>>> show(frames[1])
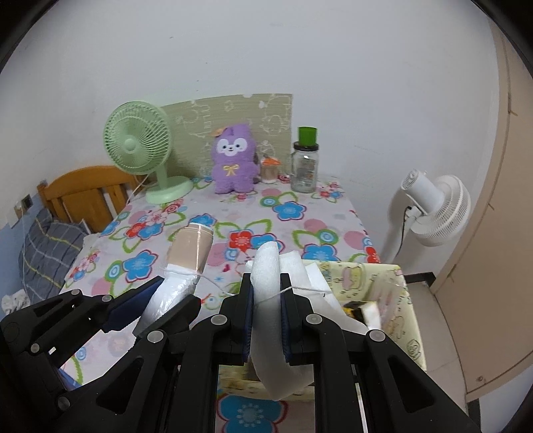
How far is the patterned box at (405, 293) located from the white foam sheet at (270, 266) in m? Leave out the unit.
0.188
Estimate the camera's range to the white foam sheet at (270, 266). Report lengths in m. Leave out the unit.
0.109
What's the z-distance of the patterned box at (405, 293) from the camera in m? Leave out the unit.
0.189
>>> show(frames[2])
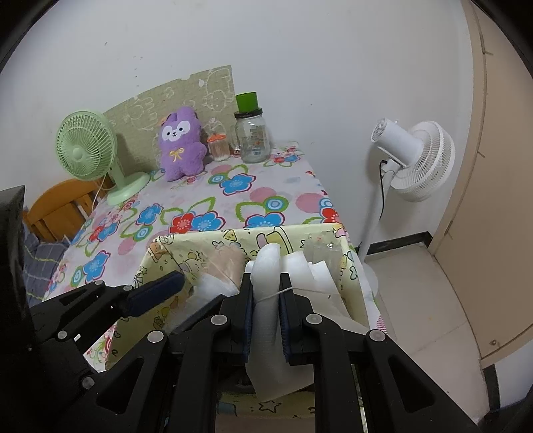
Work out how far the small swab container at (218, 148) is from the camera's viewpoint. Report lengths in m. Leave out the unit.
0.547
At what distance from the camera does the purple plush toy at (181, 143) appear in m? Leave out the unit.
0.492
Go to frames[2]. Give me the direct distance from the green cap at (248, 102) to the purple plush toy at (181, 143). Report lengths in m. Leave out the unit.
0.211
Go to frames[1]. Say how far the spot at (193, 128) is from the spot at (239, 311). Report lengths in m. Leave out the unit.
0.683
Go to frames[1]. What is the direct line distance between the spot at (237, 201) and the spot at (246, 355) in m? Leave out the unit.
0.509
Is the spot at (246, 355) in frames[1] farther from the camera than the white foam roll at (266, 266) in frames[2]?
No.
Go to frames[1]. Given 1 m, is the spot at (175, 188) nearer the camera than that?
Yes.
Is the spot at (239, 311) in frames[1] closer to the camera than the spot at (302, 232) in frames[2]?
Yes.
